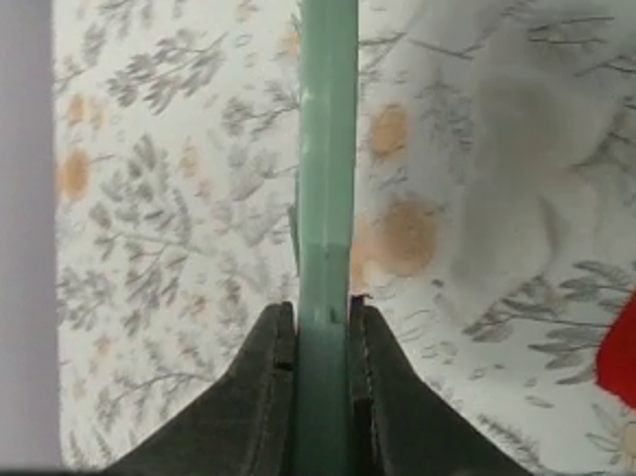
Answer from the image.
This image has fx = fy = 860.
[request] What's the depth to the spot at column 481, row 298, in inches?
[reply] ~11.0 inches
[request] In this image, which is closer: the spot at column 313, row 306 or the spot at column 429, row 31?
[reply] the spot at column 313, row 306
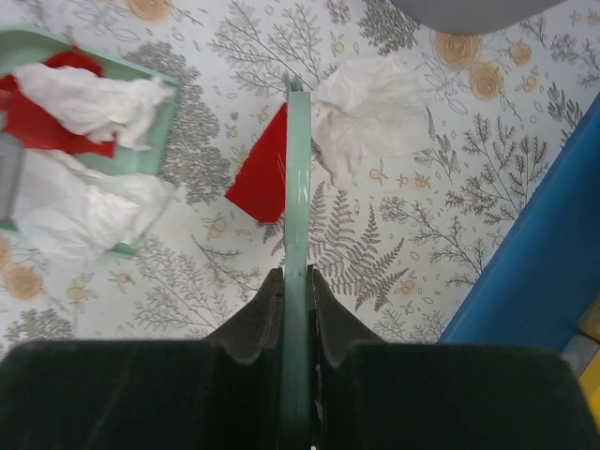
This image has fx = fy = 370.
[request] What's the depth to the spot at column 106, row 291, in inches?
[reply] ~12.3 inches
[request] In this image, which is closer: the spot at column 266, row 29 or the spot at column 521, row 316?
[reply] the spot at column 266, row 29
